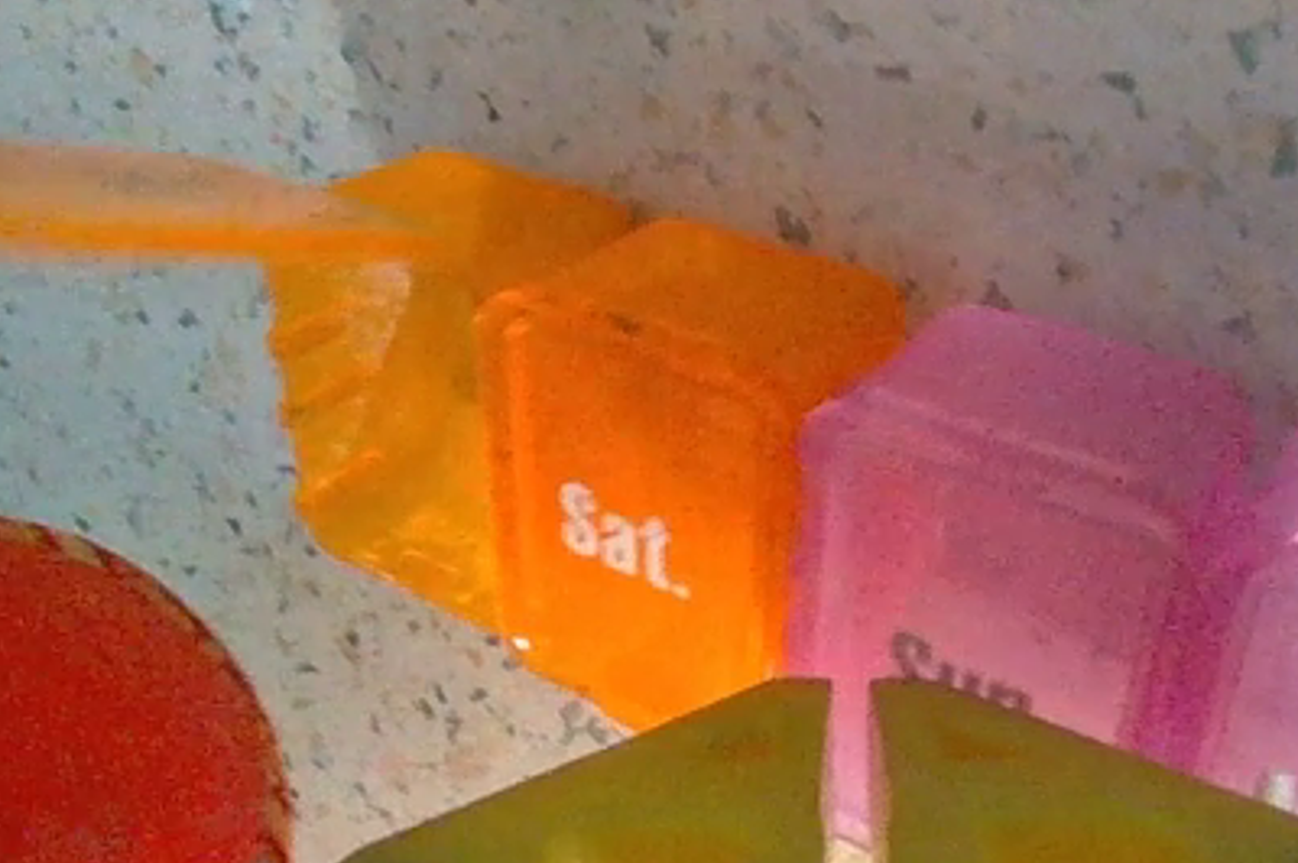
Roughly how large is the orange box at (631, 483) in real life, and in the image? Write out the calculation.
Real size ≈ 4.1 cm
Edge pixels: (558, 678), (727, 232)
Apparent size = √((727 − 558)² + (678 − 232)²) = 477 px
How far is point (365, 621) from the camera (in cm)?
15.0
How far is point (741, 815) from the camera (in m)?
0.070
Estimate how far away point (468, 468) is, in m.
0.116
